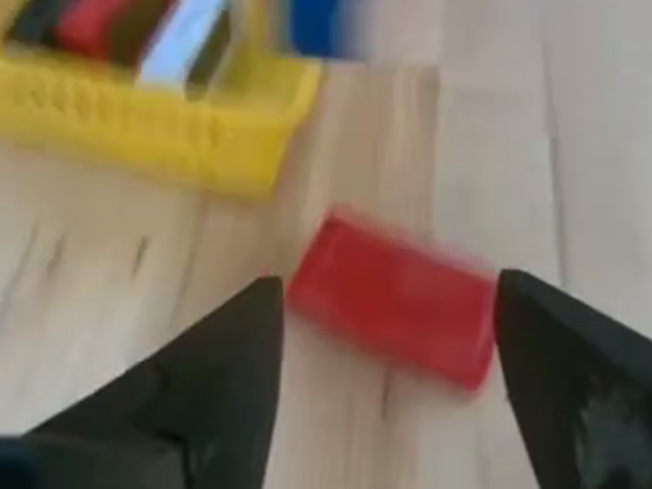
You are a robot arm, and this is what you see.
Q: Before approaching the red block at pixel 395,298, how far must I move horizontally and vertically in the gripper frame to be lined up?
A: Right: 0.007m; down: 0.041m
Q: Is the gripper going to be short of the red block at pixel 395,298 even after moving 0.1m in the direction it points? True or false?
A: False
